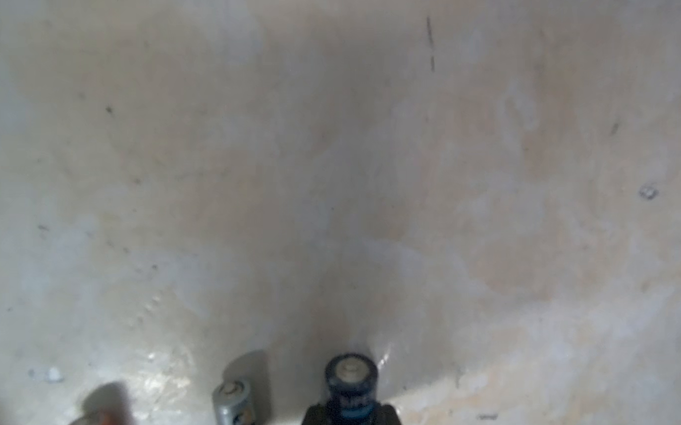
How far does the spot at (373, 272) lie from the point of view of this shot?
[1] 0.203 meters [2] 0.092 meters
2
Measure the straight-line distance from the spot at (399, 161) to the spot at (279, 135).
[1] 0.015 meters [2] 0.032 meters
2
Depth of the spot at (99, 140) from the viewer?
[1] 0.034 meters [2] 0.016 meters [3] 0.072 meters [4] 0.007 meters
3
